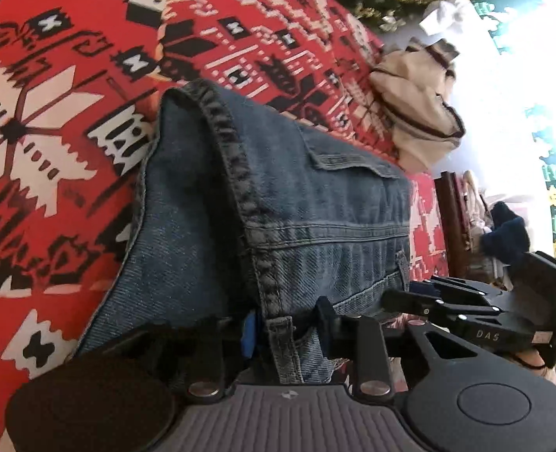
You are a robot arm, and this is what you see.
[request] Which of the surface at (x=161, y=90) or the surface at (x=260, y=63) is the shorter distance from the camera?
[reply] the surface at (x=161, y=90)
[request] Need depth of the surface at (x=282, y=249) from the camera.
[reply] 5.4in
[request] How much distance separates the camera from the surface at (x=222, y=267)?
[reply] 5.6in
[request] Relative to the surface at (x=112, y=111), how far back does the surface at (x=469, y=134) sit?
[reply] 32.8in
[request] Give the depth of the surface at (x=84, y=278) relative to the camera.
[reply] 4.3in
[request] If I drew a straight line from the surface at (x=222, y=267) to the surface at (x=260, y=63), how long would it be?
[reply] 7.1in
